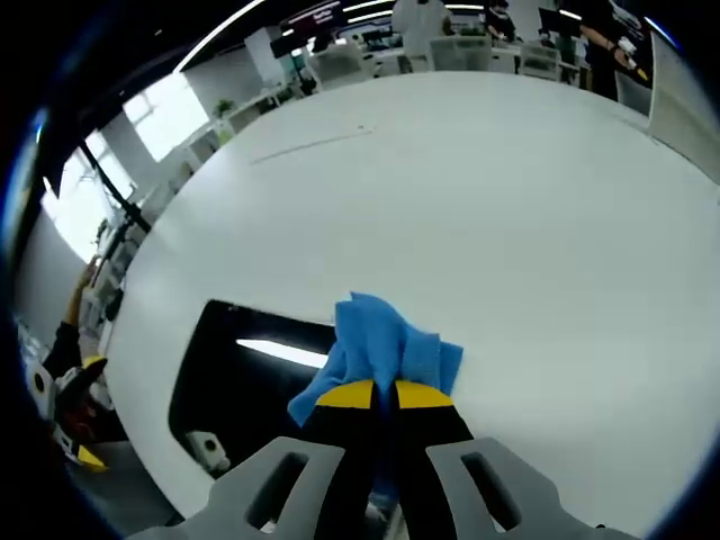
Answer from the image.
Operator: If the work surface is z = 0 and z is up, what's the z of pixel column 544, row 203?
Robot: It's 0.0 centimeters up.
